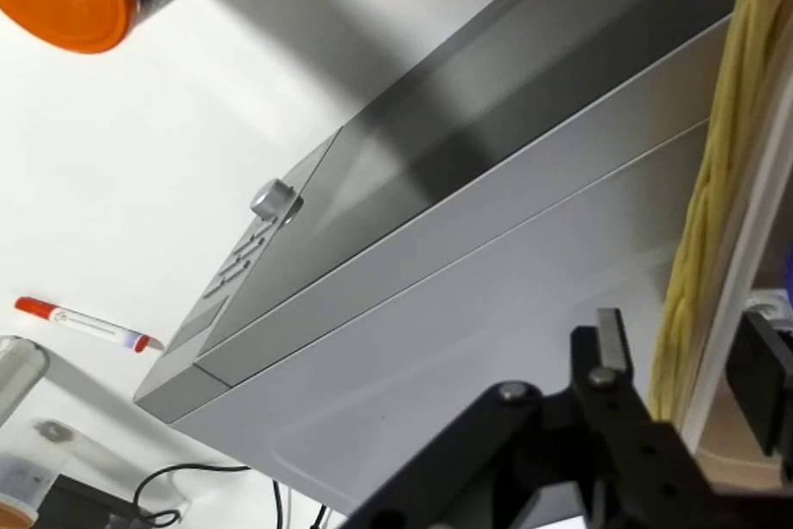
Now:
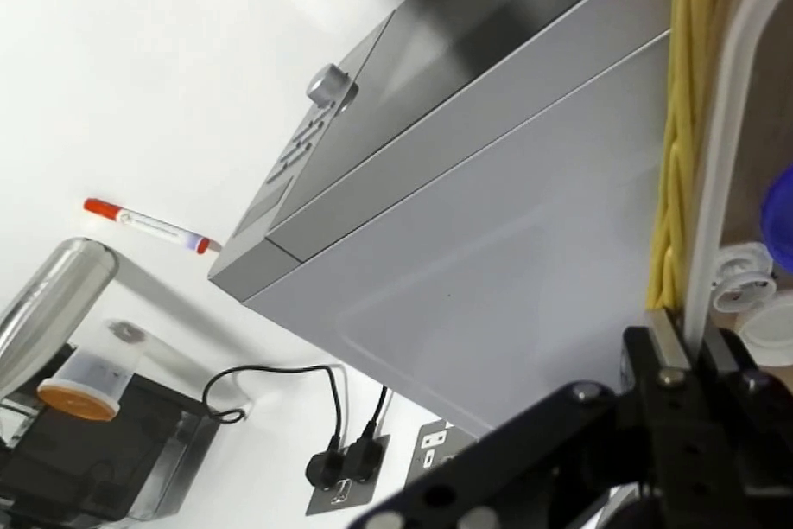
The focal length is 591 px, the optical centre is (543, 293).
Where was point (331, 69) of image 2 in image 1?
[276, 184]
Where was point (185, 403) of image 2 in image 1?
[114, 505]
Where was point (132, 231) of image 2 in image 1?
[66, 329]
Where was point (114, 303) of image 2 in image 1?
[41, 402]
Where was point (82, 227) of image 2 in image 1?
[13, 326]
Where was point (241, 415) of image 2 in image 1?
[176, 516]
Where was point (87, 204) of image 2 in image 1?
[19, 303]
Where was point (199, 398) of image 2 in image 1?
[131, 498]
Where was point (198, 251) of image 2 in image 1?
[136, 349]
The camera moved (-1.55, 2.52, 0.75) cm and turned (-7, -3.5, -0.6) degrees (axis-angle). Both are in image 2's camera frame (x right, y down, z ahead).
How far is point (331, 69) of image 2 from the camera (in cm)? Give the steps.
Same point in image 1: (276, 184)
Lens distortion: small
Corrected for the turn = (276, 184) rotated by (7, 3.5, 0.6) degrees = (313, 108)
Parallax in y = 108 - 69 = 39 px
Pixels from centre = 108 - 293 = -185 px
Depth = (focal length × move down - pixels from centre × move ahead) / parallax = (591 × 2.52 - (-185) × 0.75) / 39 = (1489.32 - (-138.75)) / 39 = 1628.07 / 39 = 41.7 cm
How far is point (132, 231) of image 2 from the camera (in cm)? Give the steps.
Same point in image 1: (66, 329)
Lens distortion: small
Corrected for the turn = (66, 329) rotated by (7, 3.5, 0.6) degrees = (123, 252)
Parallax in y = 252 - 231 = 21 px
Pixels from centre = 252 - 293 = -41 px
Depth = (focal length × move down - pixels from centre × move ahead) / parallax = (591 × 2.52 - (-41) × 0.75) / 21 = (1489.32 - (-30.75)) / 21 = 1520.07 / 21 = 72.4 cm
